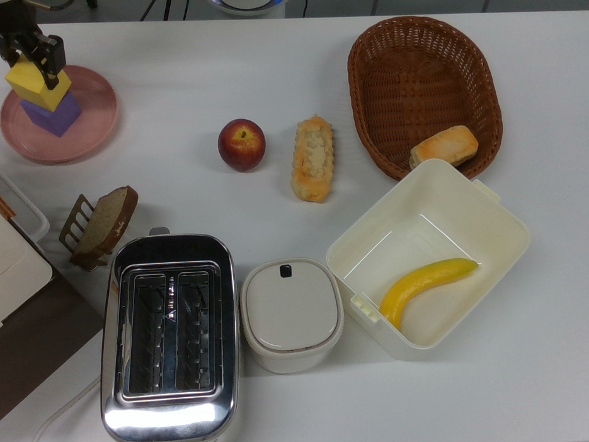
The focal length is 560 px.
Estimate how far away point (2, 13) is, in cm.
74.0
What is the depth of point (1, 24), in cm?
75.2
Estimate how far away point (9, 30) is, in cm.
76.3
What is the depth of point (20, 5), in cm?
75.0
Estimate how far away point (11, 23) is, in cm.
75.6
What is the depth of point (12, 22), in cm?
75.6
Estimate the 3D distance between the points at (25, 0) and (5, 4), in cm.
3.0
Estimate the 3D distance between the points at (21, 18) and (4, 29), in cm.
2.8
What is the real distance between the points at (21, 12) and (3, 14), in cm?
2.4
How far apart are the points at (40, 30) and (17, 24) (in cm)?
3.8
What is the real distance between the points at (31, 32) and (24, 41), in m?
0.026
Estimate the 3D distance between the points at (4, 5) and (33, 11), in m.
0.053
